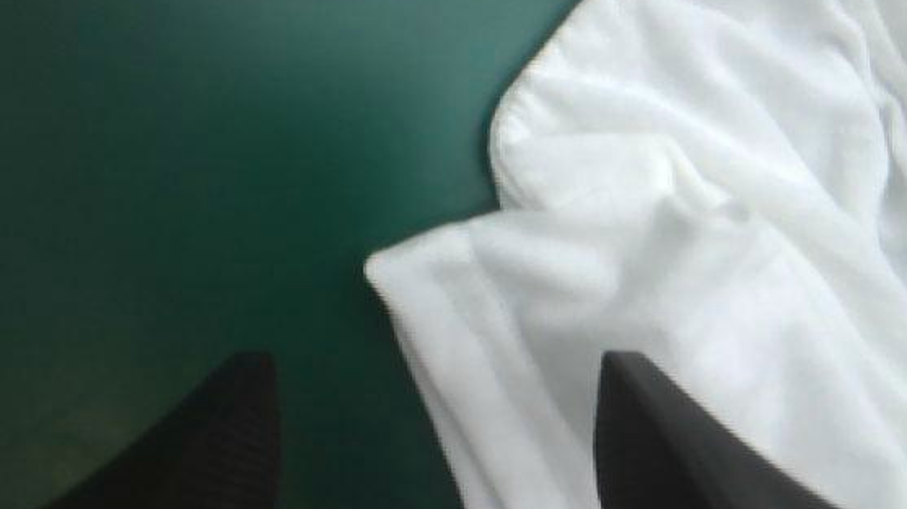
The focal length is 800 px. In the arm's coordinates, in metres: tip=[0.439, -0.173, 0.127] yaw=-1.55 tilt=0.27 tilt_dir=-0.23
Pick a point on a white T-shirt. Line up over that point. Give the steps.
White T-shirt: pixel (727, 152)
Where the gripper would land: (434, 354)
Error right in the picture ~ 0.057 m
Error up in the picture ~ 0.036 m
Picture right, in the arm's axes = (cos(yaw), sin(yaw)) = (cos(-1.55), sin(-1.55)) = (0.021, -1.000)
Picture up, in the arm's axes = (-sin(yaw), cos(yaw)) = (1.000, 0.021)
Move = error right * picture right + error up * picture up = 0.057 * (0.021, -1.000) + 0.036 * (1.000, 0.021) = (0.037, -0.056) m
New position = tip + move = (0.439, -0.173) + (0.037, -0.056) = (0.476, -0.229) m
Length of the move = sqrt(0.037**2 + (-0.056)**2) = 0.067 m
Lined up already (within 0.02 m)? 0.067 >= 0.02, so no
